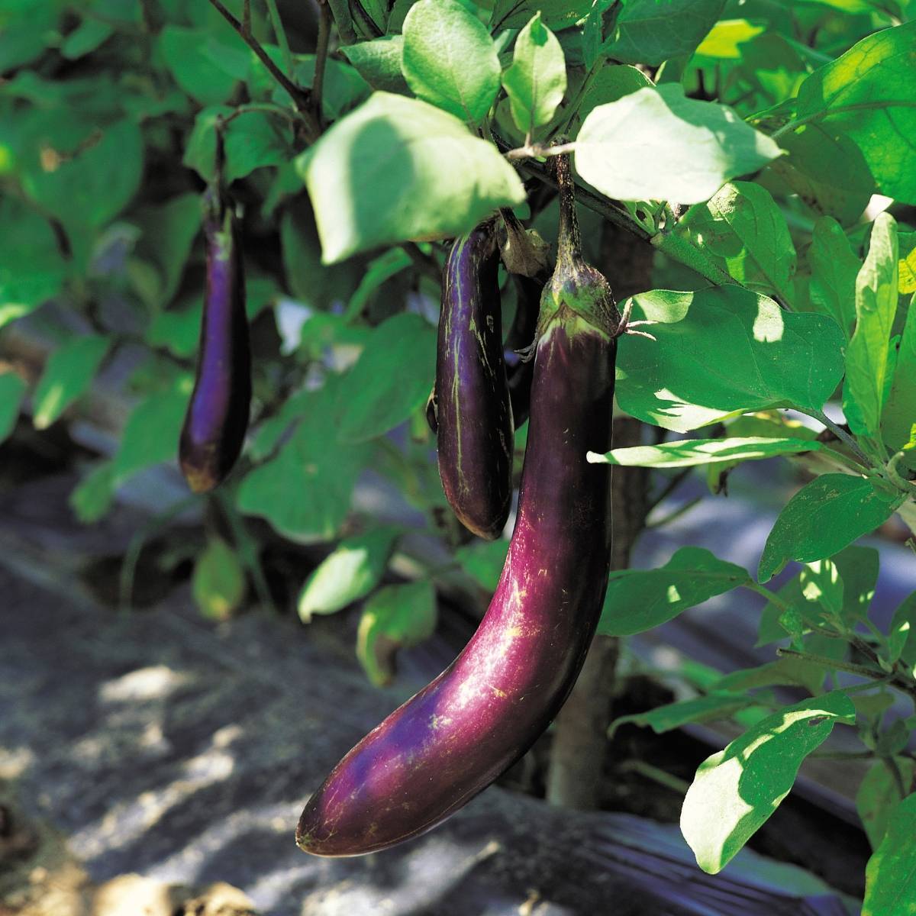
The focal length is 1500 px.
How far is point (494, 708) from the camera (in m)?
0.57
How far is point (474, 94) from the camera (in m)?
0.55
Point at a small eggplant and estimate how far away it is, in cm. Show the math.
Pixel: (521, 603)
Opposite edges: (406, 839), (565, 163)
Size in the image = sqrt((565 - 406)^2 + (839 - 163)^2) = 694 px
Physical size ≈ 26.6 cm
Depth = focal length * physical size / size in the image = 1500 * 26.6 / 694 = 57.5 cm
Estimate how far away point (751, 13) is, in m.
0.79
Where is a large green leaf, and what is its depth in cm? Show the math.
Pixel: (704, 453)
Opposite edges: (588, 458), (819, 445)
Size in the image = sqrt((819 - 588)^2 + (458 - 445)^2) = 231 px
Physical size ≈ 8.4 cm
Depth = focal length * physical size / size in the image = 1500 * 8.4 / 231 = 54.5 cm
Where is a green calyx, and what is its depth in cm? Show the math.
Pixel: (574, 271)
Opposite edges: (558, 156), (589, 324)
Size in the image = sqrt((589 - 558)^2 + (324 - 156)^2) = 171 px
Physical size ≈ 6.5 cm
Depth = focal length * physical size / size in the image = 1500 * 6.5 / 171 = 57.0 cm
